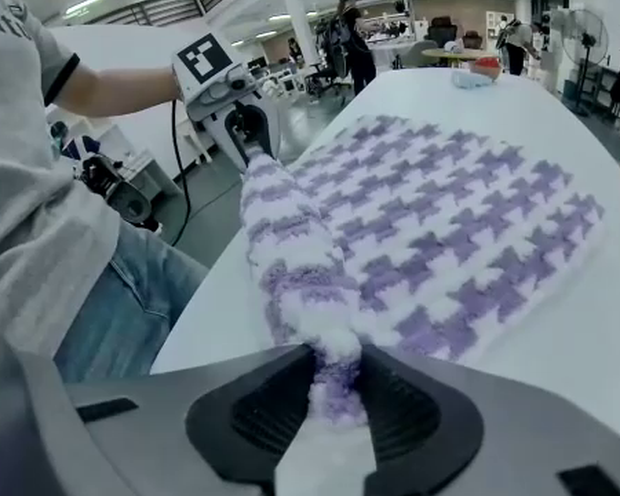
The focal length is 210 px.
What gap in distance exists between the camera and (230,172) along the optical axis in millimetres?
2743

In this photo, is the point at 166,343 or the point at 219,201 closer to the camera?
the point at 166,343

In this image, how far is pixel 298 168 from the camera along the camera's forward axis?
1.059 ft

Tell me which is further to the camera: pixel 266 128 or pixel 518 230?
pixel 266 128

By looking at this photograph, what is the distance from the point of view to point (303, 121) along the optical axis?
3.05 m

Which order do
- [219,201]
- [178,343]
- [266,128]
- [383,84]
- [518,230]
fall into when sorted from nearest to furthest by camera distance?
[518,230] → [178,343] → [266,128] → [383,84] → [219,201]

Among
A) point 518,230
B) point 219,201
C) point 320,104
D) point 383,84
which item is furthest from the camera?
point 320,104

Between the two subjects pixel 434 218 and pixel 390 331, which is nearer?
pixel 390 331

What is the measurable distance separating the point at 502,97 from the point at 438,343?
2.007 ft

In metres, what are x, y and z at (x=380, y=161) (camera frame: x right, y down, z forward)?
(0.096, -0.119, 0.261)

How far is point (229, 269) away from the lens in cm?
25.2

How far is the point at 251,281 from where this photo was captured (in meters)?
0.23

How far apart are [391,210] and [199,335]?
24.8 centimetres

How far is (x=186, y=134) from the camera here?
10.611 ft

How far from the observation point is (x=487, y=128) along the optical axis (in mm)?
250

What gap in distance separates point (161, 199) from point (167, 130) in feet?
3.85

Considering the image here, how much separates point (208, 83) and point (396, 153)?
26.9 centimetres

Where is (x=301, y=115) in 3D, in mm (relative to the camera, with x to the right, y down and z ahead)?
(-204, -2372, 3352)

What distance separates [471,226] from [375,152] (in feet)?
0.58

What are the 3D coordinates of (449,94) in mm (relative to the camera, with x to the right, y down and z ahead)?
(342, -390, 378)

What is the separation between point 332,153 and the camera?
0.31 meters

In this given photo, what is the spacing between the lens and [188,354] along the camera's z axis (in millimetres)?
197

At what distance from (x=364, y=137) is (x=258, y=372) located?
1.139 ft
